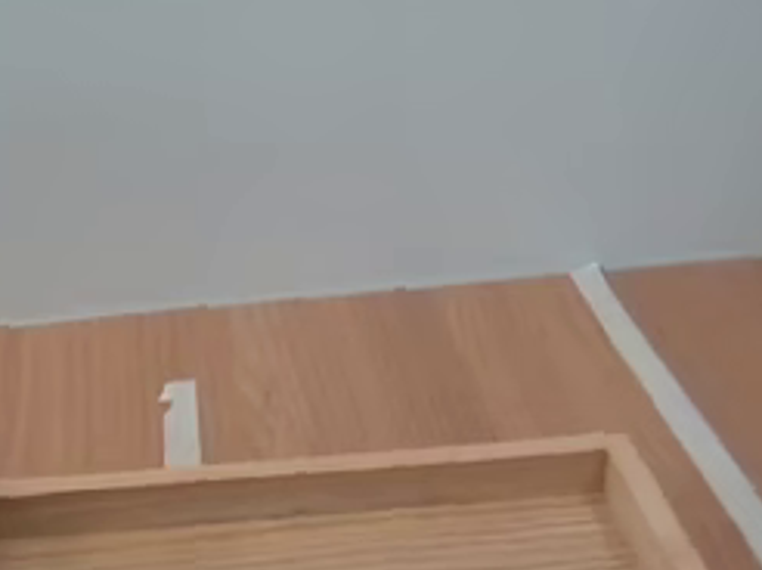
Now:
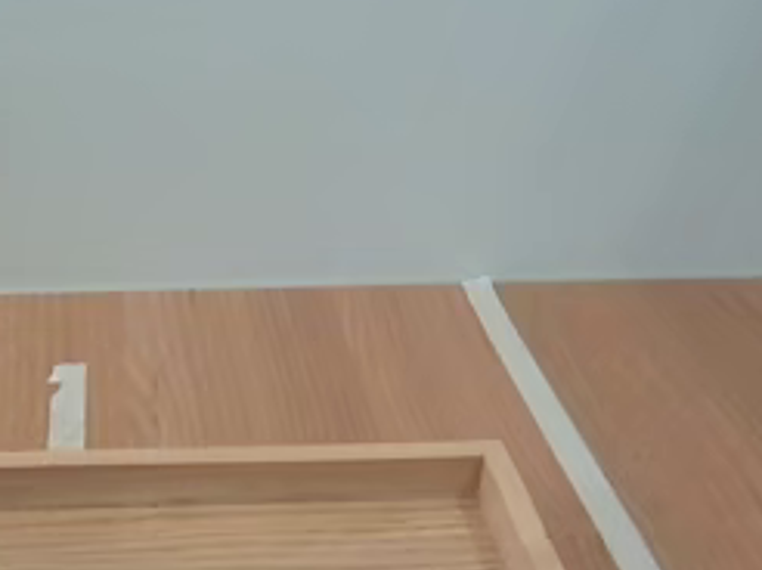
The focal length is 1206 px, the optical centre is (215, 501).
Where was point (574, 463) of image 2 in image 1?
[703, 451]
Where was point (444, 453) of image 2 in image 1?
[566, 449]
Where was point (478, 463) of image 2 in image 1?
[602, 456]
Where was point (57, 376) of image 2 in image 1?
[168, 394]
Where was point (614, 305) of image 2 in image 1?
[733, 286]
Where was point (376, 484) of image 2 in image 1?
[499, 484]
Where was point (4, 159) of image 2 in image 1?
[105, 183]
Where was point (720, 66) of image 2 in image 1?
out of view
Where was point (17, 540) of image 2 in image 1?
[141, 559]
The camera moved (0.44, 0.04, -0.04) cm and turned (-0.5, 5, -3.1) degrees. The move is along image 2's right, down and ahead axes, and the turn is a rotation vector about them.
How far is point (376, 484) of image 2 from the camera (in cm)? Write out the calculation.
Same point in image 1: (499, 484)
Lens distortion: small
Corrected for the turn = (499, 484) rotated by (0.5, -5, 3.1) degrees = (391, 486)
Parallax in x = 391 - 376 = 15 px
Pixels from centre = 391 - 215 = 176 px
Depth = (focal length × move right - pixels from centre × move ahead) / parallax = (1206 × 0.44 - 176 × (-0.04)) / 15 = (530.64 - (-7.04)) / 15 = 537.68 / 15 = 35.8 cm
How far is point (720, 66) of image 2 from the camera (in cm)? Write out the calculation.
Same point in image 1: out of view, so can't triangulate
Depth ≈ 45.4 cm
